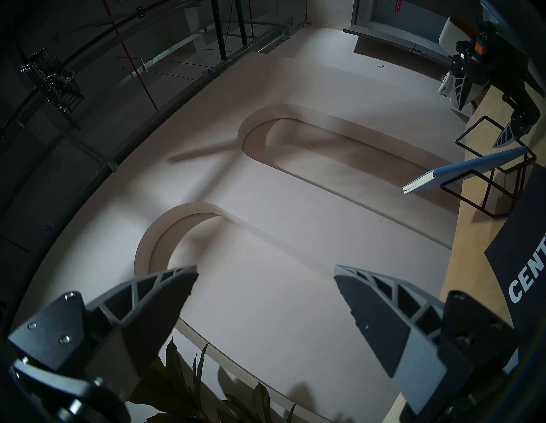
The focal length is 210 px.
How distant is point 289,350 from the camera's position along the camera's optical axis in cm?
121.6

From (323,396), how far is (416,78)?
11.865 ft

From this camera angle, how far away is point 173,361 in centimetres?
84.2

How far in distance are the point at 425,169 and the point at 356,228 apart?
1033 mm

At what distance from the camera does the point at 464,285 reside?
0.339 m

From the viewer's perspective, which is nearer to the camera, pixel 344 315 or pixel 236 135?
pixel 344 315

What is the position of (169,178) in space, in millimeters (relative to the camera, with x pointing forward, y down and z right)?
(1685, -266, -827)

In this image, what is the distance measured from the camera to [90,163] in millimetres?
2632

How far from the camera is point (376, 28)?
3984 mm

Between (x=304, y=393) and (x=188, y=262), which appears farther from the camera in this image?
(x=188, y=262)

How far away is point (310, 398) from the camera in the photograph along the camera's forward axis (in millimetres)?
1072

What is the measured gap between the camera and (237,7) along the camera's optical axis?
113.37 inches

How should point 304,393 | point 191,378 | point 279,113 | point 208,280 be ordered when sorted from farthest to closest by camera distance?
point 279,113 > point 208,280 > point 304,393 > point 191,378

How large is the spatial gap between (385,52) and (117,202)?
4131mm

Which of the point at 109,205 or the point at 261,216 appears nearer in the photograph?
the point at 261,216

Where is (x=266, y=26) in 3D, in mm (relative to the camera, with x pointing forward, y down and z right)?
(3330, -3354, -30)

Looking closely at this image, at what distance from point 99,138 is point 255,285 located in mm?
3429

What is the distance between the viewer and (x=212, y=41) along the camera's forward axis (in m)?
3.938

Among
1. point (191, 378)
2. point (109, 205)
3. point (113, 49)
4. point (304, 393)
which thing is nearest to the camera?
point (191, 378)

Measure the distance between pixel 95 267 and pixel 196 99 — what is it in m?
1.892

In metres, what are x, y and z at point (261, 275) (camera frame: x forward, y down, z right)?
(1.445, 0.462, -0.049)

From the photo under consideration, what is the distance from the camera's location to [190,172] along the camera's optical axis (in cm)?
169.1

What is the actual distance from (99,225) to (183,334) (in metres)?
1.138
